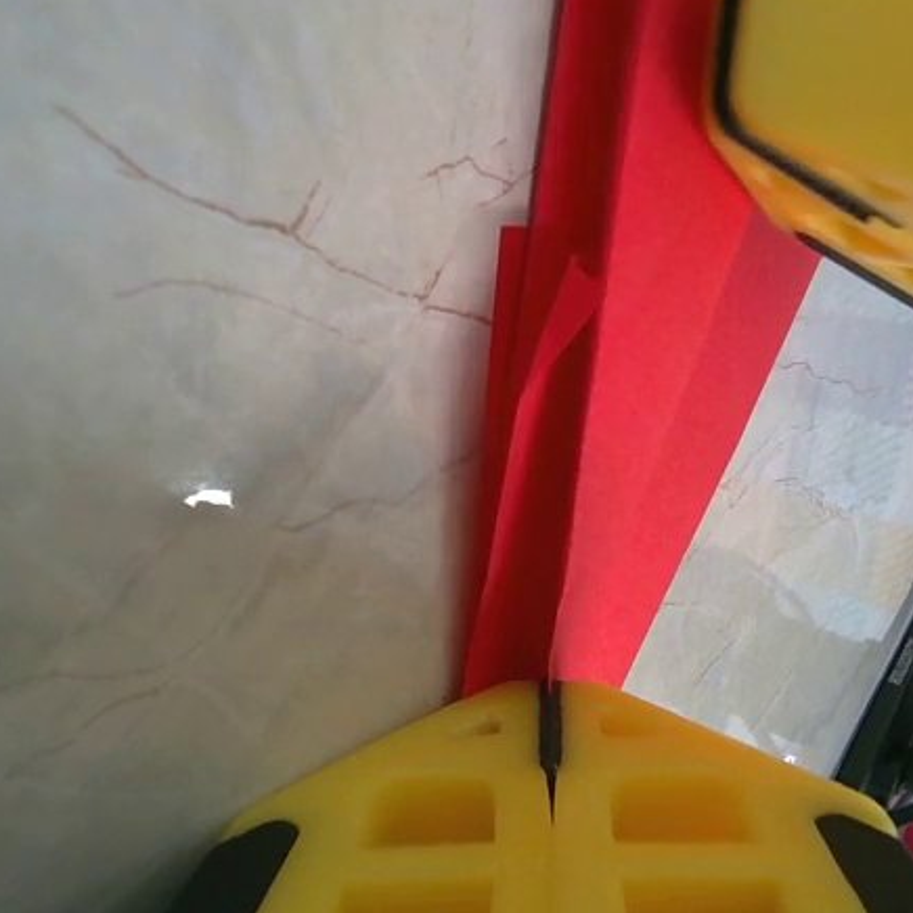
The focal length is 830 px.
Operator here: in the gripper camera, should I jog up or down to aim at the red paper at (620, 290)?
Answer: Up.
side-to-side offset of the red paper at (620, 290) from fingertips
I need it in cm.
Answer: 0.7 centimetres right.
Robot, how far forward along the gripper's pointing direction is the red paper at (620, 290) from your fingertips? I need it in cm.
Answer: 1.5 centimetres.
